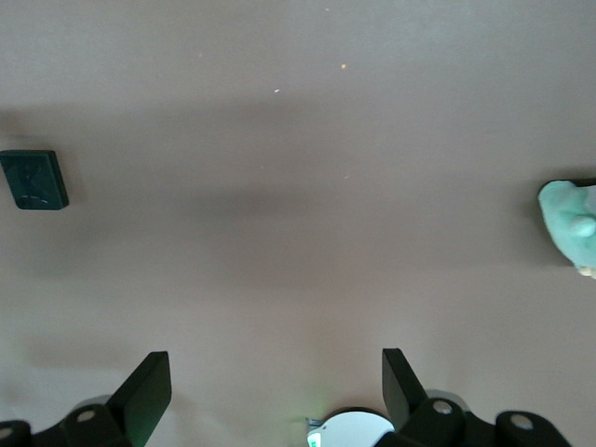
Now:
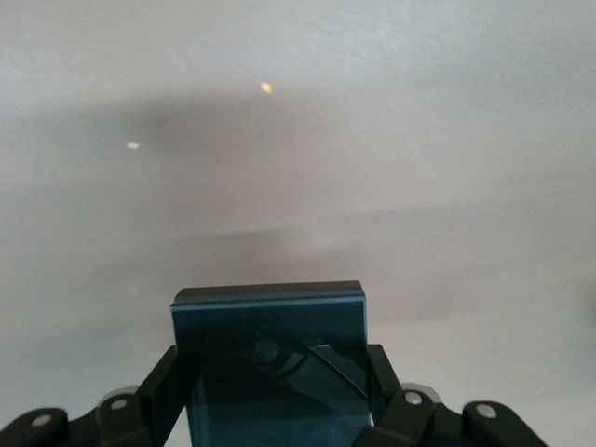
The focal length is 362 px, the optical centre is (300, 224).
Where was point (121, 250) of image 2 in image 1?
[266, 144]
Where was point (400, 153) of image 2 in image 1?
[410, 103]
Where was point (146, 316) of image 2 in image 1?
[271, 181]
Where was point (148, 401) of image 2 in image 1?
on the gripper
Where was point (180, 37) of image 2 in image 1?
[311, 41]
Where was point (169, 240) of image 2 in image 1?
[290, 140]
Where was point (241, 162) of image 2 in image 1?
[331, 102]
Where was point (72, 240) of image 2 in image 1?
[243, 136]
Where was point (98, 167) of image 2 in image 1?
[263, 100]
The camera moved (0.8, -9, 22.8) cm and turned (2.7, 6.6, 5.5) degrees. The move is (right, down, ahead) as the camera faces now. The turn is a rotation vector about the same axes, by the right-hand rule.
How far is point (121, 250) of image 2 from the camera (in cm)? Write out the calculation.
Match in image 1: (266, 144)
Lens distortion: small
Corrected for the turn = (266, 144) rotated by (-2.7, -6.6, -5.5) degrees = (217, 166)
Shift in x = 217 - 121 = 96 px
Pixels from centre = 217 - 300 = -83 px
Depth = (focal length * move right - pixels from centre * move ahead) / shift = (362 * 0.8 - (-83) * 22.8) / 96 = (289.6 - (-1892.4)) / 96 = 2182 / 96 = 22.7 cm
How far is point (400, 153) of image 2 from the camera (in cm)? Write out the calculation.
Match in image 1: (410, 103)
Lens distortion: small
Corrected for the turn = (410, 103) rotated by (-2.7, -6.6, -5.5) degrees = (354, 117)
Shift in x = 354 - 400 = -46 px
Pixels from centre = 354 - 300 = 54 px
Depth = (focal length * move right - pixels from centre * move ahead) / shift = (362 * 0.8 - 54 * 22.8) / (-46) = (289.6 - 1231.2) / (-46) = -941.6 / (-46) = 20.5 cm
